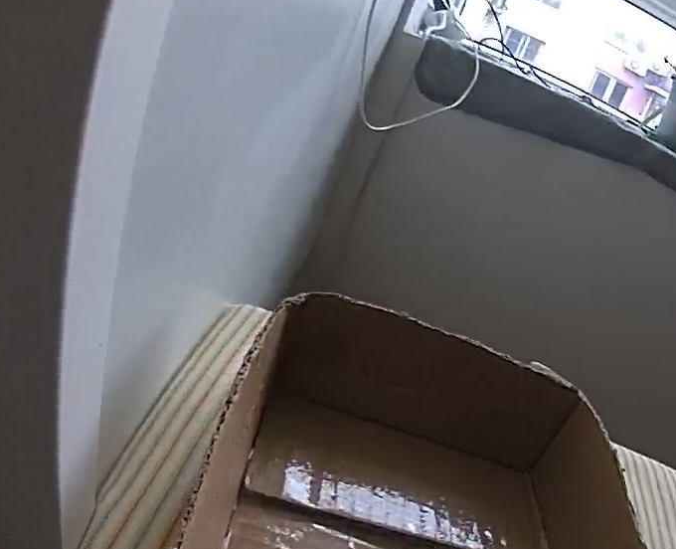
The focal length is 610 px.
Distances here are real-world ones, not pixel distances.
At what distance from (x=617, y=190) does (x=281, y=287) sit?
1.418 feet

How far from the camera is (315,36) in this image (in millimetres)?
344

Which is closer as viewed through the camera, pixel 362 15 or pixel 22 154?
pixel 22 154

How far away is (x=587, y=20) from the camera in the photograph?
1.325 m

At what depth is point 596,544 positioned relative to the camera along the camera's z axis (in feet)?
0.763

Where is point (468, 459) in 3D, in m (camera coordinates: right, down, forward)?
(0.071, 0.098, 0.311)

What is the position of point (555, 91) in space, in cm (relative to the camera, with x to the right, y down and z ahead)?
(25.8, -23.4, 69.6)

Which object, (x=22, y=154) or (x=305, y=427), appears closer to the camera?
(x=22, y=154)

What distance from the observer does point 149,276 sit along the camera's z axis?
0.730ft

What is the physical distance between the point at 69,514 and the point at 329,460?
0.429ft

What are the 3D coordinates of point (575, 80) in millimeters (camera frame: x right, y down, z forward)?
(564, -504, 1378)

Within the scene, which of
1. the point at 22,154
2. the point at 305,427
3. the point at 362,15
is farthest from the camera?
the point at 362,15

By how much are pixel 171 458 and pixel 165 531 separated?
41 mm

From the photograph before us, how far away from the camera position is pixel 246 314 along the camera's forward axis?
38.2 centimetres

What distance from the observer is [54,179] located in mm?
124

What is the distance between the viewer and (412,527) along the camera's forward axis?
0.835ft

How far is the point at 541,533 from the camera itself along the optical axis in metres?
0.275

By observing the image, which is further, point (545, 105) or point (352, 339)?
point (545, 105)

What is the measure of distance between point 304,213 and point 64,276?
1.576 ft

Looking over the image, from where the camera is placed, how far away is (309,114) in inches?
16.91

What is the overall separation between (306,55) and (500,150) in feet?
1.462

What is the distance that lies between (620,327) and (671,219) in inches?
6.59

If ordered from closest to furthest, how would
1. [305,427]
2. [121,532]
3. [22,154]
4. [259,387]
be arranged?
[22,154] < [121,532] < [259,387] < [305,427]
